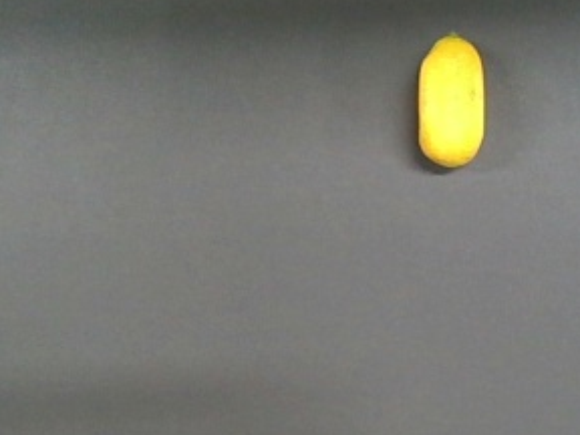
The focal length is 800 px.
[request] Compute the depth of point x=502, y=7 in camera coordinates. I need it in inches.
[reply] 22.2 inches
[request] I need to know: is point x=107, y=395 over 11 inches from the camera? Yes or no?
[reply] yes
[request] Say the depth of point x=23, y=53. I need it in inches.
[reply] 23.4 inches
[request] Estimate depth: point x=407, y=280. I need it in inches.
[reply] 22.8 inches
